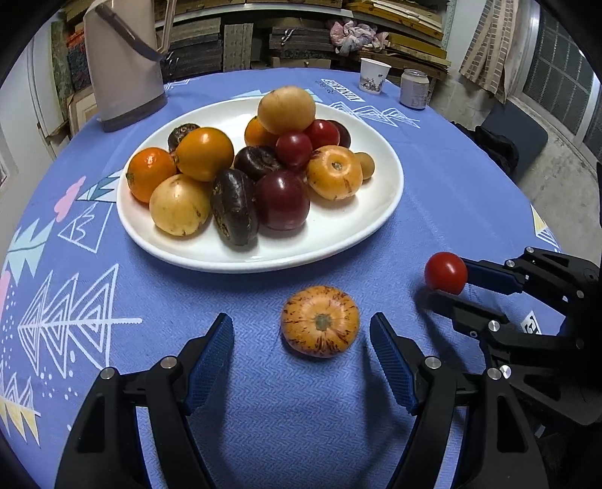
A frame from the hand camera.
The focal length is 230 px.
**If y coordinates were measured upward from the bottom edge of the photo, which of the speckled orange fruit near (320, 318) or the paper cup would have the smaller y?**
the speckled orange fruit

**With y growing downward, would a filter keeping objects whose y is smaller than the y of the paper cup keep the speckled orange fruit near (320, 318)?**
no

